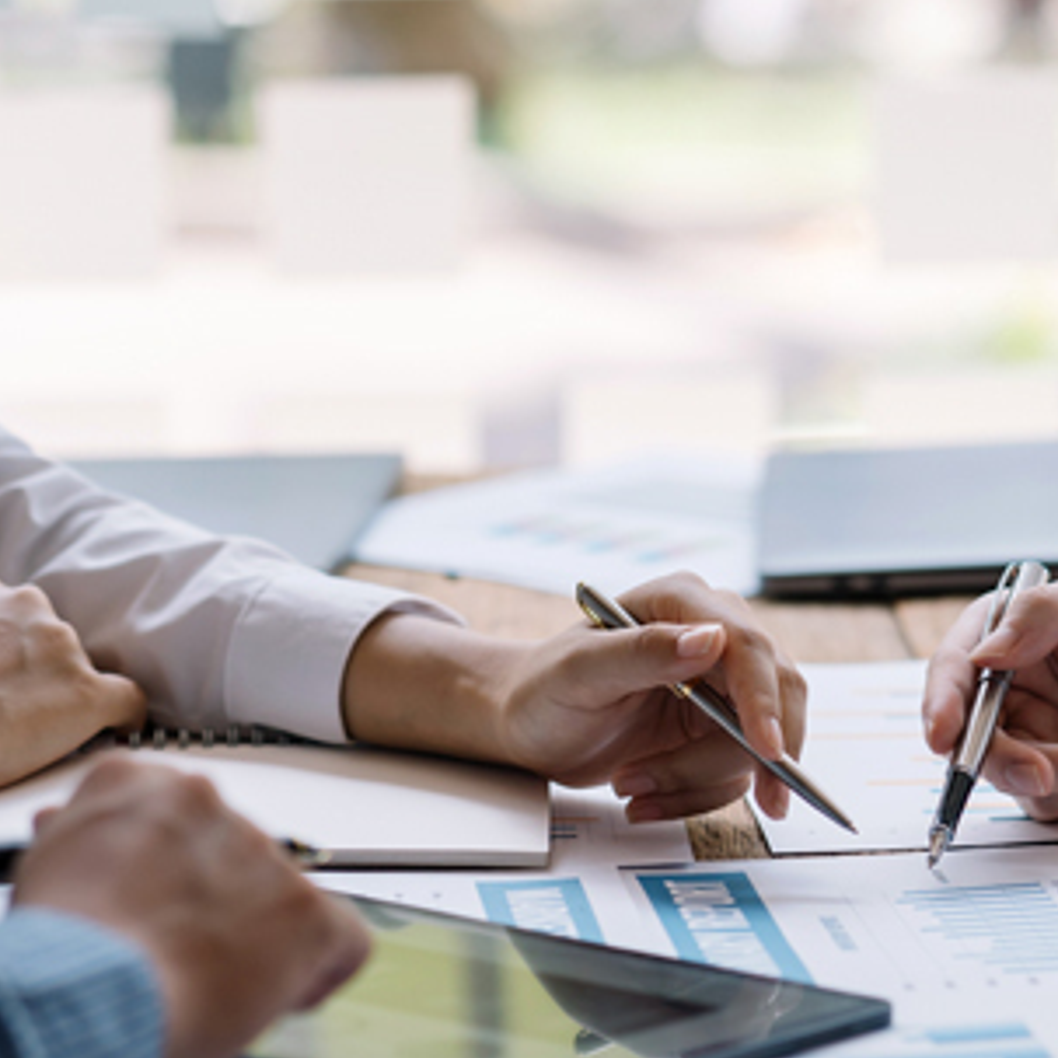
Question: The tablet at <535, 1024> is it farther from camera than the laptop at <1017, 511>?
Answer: no

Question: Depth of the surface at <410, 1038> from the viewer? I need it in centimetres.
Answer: 100.6 cm

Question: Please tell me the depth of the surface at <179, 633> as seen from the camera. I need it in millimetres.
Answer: 1366 mm

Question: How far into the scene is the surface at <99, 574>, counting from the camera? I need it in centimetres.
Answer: 141.0 cm

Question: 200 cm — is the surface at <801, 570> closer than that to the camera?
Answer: yes

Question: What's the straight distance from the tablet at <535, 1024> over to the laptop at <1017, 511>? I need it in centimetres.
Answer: 73.8 cm

